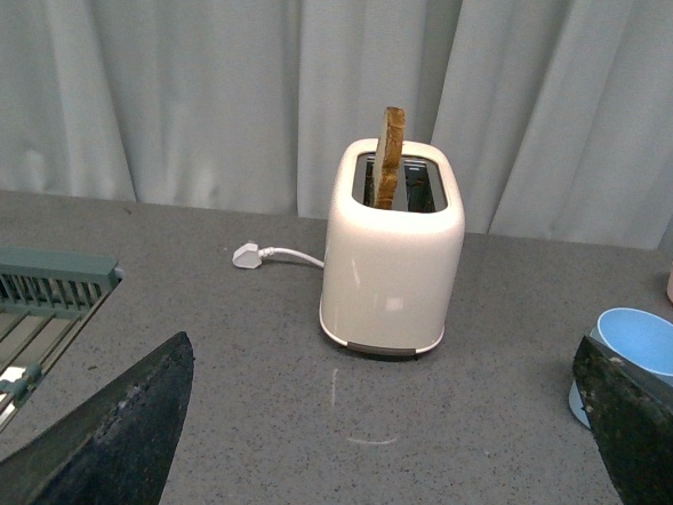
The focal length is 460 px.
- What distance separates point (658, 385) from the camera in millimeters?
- 80 mm, roughly.
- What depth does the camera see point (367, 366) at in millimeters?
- It's 474 mm away.
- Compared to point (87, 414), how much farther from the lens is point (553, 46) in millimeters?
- It's 506 mm farther away.
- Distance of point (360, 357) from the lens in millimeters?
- Looks like 483 mm.
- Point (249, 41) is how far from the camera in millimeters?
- The camera is 608 mm from point (249, 41).
